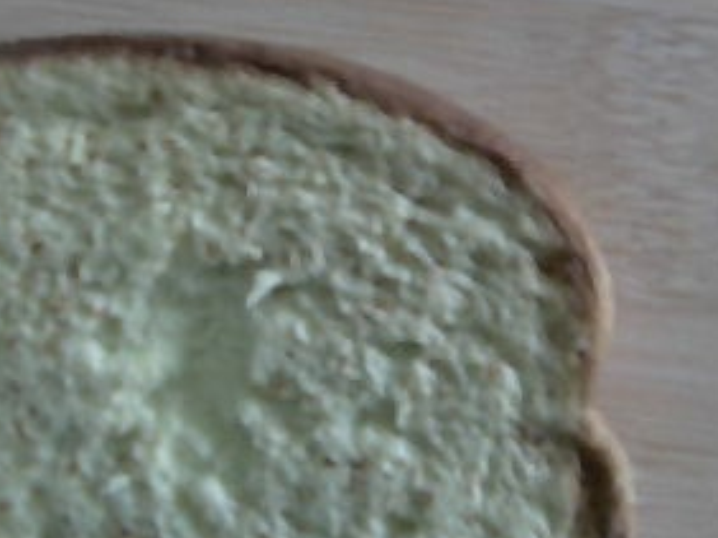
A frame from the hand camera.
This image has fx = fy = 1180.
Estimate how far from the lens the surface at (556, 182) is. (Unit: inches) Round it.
6 inches.
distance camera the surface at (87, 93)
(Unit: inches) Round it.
6 inches.
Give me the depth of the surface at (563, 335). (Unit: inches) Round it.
6 inches.
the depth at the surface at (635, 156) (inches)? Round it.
6 inches.
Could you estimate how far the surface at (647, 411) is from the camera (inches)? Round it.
6 inches.
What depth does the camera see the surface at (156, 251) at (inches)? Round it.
6 inches.
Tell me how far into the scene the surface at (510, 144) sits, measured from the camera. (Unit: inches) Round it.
6 inches.
